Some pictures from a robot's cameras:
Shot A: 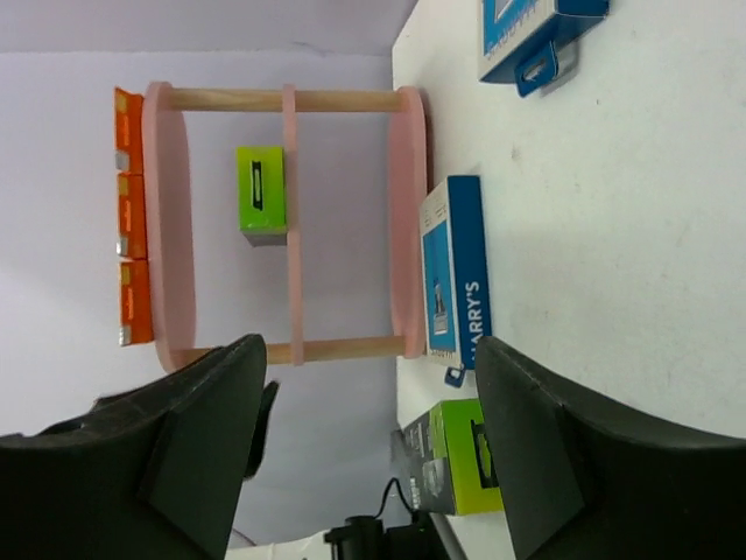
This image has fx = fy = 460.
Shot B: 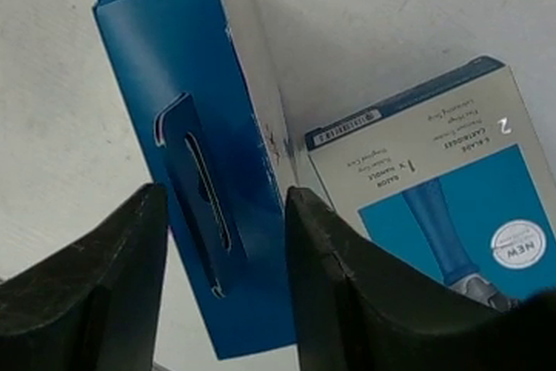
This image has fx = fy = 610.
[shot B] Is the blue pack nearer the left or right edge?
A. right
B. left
B.
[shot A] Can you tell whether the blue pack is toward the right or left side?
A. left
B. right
B.
